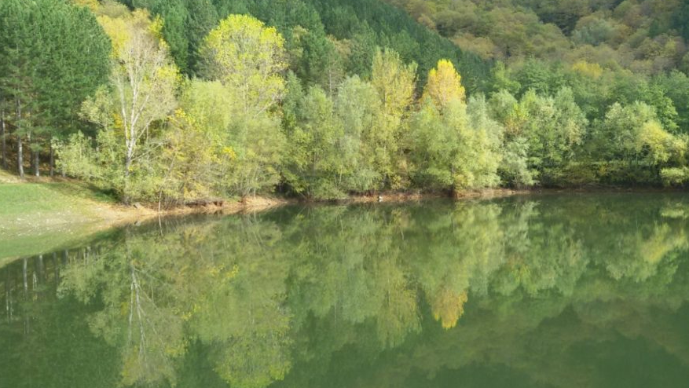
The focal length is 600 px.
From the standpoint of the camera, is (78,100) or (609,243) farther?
(78,100)

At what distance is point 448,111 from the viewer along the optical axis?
6372 centimetres

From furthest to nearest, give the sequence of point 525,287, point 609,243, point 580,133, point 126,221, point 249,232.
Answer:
point 580,133 → point 126,221 → point 249,232 → point 609,243 → point 525,287

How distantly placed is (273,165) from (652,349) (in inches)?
1868

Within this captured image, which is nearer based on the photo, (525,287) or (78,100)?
(525,287)

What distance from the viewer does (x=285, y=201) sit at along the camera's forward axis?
2389 inches

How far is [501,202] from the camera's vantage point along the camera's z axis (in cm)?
6009

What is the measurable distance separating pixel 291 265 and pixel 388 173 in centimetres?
4009

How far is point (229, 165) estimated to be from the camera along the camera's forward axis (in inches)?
2028

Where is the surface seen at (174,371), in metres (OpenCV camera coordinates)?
(-3.44, 3.60, 12.28)

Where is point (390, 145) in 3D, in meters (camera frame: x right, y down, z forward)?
(4.73, -4.98, 62.23)

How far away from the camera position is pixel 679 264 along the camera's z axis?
72.9 ft

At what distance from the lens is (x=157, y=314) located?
1692 cm

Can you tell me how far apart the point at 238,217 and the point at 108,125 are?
39.4ft

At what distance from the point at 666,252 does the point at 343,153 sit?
36413 millimetres

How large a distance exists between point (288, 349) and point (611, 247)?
18.9 m

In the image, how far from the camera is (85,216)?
140 ft

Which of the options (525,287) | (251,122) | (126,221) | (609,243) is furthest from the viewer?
(251,122)

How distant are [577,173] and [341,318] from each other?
207 feet

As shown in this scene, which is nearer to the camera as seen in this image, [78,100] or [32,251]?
[32,251]

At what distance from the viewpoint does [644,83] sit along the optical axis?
76994mm

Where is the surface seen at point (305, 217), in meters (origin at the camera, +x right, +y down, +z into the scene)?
(-2.96, 1.76, 45.90)

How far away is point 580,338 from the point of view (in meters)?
13.8
